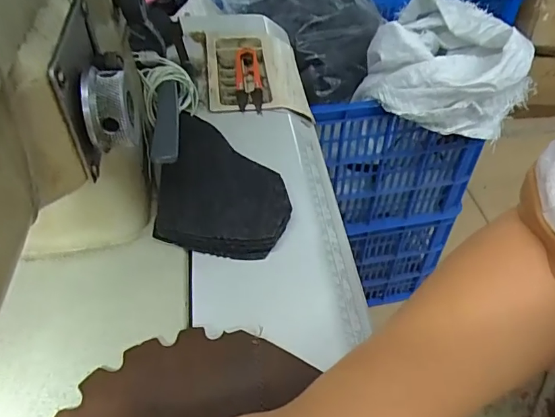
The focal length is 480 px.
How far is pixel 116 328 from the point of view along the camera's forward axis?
307mm

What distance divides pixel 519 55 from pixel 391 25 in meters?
0.198

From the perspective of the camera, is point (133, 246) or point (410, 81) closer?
point (133, 246)

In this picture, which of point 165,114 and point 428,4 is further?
point 428,4

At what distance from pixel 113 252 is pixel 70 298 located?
0.141ft

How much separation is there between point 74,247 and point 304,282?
165mm

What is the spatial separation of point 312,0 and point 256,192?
47.8 centimetres

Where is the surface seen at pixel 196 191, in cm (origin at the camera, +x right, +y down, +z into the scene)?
(-6.1, -1.2, 36.6)

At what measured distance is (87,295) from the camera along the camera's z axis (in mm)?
326

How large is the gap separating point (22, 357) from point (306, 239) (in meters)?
0.198

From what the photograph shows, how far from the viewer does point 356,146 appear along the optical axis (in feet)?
2.619

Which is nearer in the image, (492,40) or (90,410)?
(90,410)

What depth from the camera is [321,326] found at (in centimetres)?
30.9

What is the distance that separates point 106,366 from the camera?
0.288 m

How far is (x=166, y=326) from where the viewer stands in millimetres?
307

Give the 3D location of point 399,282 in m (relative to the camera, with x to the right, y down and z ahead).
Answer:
(0.278, 0.168, 1.076)

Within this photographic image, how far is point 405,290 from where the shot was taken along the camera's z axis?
1.117 m

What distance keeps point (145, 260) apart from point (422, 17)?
2.512 ft

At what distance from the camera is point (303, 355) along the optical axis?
0.293 meters

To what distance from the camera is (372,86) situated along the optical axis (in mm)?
718

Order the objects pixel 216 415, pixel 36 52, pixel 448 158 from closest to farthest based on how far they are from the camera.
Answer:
pixel 36 52
pixel 216 415
pixel 448 158

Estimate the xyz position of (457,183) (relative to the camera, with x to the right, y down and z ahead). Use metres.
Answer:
(0.337, -0.047, 0.877)

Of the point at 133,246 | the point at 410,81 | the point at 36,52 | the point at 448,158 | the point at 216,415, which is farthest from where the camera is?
the point at 448,158
